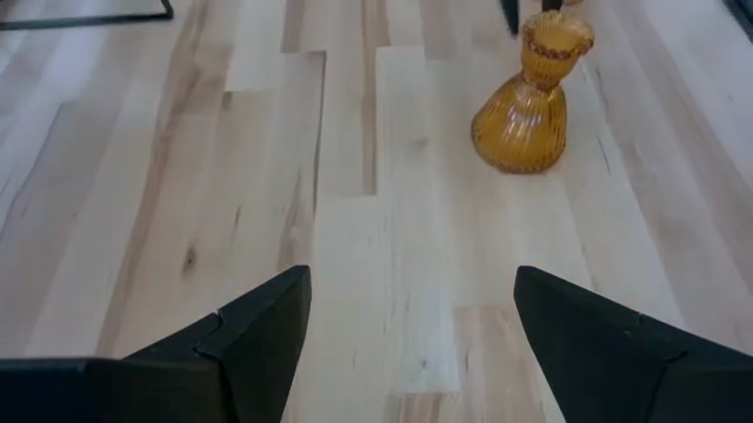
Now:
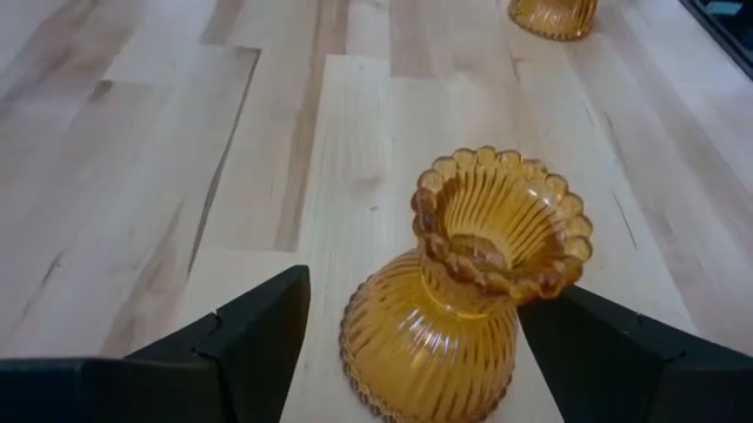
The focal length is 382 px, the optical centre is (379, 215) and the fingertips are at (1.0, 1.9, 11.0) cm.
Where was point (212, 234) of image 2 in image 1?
[323, 187]
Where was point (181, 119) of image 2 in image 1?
[284, 113]
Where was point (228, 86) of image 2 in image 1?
[309, 84]
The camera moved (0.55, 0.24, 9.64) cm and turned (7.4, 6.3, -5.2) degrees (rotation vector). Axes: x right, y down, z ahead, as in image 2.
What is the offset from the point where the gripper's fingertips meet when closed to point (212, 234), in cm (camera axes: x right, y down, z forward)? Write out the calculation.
Match in image 1: (323, 187)
Lens distortion: small
With the camera's turn undone = (323, 187) rotated by (-7.4, -6.3, 5.2) degrees = (280, 229)
Parallax in x = 280 − 212 = 68 px
Pixels from centre = 280 − 379 = -99 px
Depth = (focal length × move right − pixels from centre × move ahead) / parallax = (382 × 0.55 − (-99) × 9.64) / 68 = (210.1 − (-954.36)) / 68 = 1164.46 / 68 = 17.1 cm
Right of the camera = (x − centre x) × depth / focal length = (212 − 379) × 17.1 / 382 = -7.5 cm
Down from the camera = (y − centre y) × depth / focal length = (234 − 215) × 17.1 / 382 = 0.9 cm
Offset = (right, down, depth) − fingertips = (-7.5, 0.9, 17.1) − (1.0, 1.9, 11.0) = (-8.5, -1.0, 6.1) cm
Would the fingertips close on that exact spot? no
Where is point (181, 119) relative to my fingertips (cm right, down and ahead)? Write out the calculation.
Match in image 1: (284, 113)
Lens distortion: small
With the camera's turn undone = (284, 113) rotated by (-7.4, -6.3, 5.2) degrees = (249, 152)
Parallax in x = 249 − 181 = 68 px
Pixels from centre = 249 − 379 = -130 px
Depth = (focal length × move right − pixels from centre × move ahead) / parallax = (382 × 0.55 − (-130) × 9.64) / 68 = (210.1 − (-1253.2)) / 68 = 1463.3 / 68 = 21.5 cm
Right of the camera = (x − centre x) × depth / focal length = (181 − 379) × 21.5 / 382 = -11.1 cm
Down from the camera = (y − centre y) × depth / focal length = (119 − 215) × 21.5 / 382 = -5.4 cm
Offset = (right, down, depth) − fingertips = (-11.1, -5.4, 21.5) − (1.0, 1.9, 11.0) = (-12.1, -7.3, 10.5) cm
Would the fingertips close on that exact spot? no
